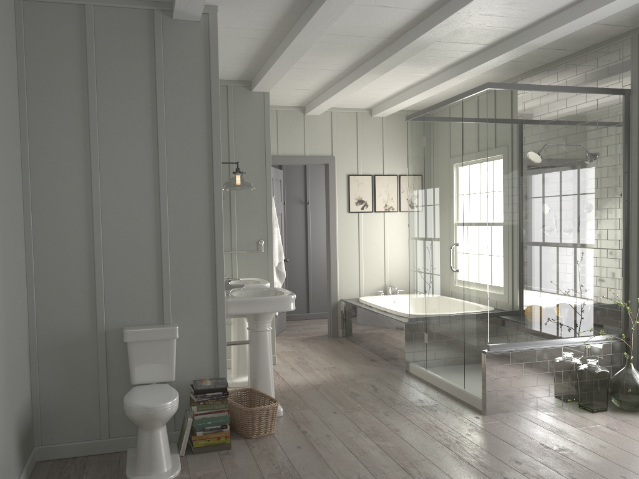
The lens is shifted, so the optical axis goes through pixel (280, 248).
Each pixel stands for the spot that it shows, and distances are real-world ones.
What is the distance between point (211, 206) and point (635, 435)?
3.07 metres

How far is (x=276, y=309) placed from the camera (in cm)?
382

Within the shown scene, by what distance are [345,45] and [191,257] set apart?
6.97 feet

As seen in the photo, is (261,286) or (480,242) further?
(261,286)

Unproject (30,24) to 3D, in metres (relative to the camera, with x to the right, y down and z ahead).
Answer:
(-1.46, -1.31, 3.23)

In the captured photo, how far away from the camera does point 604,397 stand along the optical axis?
395 cm

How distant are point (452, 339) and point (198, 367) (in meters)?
2.10

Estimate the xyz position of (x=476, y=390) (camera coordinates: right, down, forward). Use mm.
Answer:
(1463, 1068, 4128)

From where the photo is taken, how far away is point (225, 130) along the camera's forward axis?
5.29 m

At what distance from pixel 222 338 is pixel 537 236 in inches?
94.3

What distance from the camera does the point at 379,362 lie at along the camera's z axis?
5.48 m

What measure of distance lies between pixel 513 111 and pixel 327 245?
313cm

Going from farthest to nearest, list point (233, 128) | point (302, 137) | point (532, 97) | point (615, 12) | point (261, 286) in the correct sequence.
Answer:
point (302, 137), point (233, 128), point (261, 286), point (532, 97), point (615, 12)

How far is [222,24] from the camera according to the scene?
3.81m

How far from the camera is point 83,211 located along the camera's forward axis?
3.34 meters

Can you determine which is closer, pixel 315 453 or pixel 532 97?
pixel 315 453

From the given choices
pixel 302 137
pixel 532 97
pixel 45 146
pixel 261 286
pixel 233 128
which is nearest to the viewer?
pixel 45 146

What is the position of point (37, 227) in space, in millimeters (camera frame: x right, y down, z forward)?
(-1449, -124, 3278)

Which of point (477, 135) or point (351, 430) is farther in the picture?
point (477, 135)

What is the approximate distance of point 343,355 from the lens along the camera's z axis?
5.82 m

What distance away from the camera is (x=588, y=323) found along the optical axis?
164 inches

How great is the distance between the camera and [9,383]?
2783 mm

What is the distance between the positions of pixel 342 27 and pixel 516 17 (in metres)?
1.19
